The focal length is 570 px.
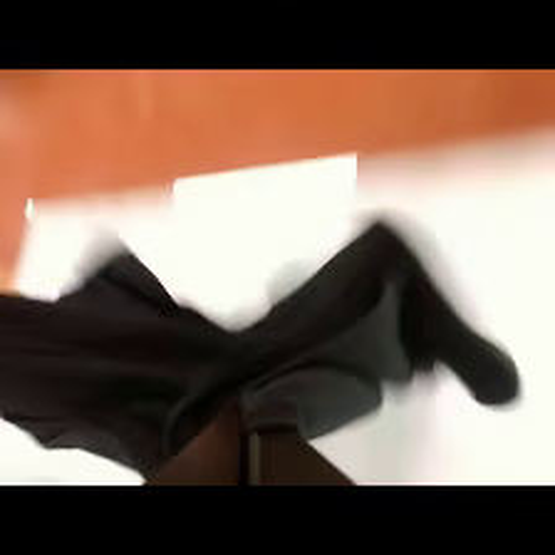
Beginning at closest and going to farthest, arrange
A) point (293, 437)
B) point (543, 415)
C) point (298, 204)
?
point (293, 437)
point (543, 415)
point (298, 204)

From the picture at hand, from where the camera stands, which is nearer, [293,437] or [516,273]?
[293,437]

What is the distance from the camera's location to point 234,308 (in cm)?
69.4

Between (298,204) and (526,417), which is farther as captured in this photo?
(298,204)

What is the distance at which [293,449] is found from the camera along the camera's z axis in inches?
6.00

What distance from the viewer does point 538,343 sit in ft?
1.634

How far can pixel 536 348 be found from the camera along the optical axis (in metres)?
0.499

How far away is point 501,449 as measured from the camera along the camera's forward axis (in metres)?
0.495

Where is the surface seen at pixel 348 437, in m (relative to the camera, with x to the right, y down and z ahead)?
(0.108, 0.130, 0.572)

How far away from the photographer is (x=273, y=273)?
0.677 m

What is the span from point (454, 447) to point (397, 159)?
1.039ft

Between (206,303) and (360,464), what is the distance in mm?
279

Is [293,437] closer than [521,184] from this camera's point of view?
Yes

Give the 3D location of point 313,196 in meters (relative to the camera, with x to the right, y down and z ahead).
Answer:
(0.086, -0.133, 0.677)

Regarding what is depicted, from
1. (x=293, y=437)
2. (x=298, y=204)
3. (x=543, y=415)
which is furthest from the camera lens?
(x=298, y=204)

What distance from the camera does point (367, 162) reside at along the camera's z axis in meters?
0.655

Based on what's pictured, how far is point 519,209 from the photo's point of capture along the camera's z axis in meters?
0.527

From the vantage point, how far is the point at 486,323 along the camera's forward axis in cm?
52.6

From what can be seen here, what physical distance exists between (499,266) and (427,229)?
8.5cm

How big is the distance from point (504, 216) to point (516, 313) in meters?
0.093

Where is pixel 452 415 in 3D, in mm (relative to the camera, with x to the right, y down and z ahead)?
(195, 99, 526)

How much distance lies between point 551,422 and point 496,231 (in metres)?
0.178

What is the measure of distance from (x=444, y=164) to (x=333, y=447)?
1.040ft
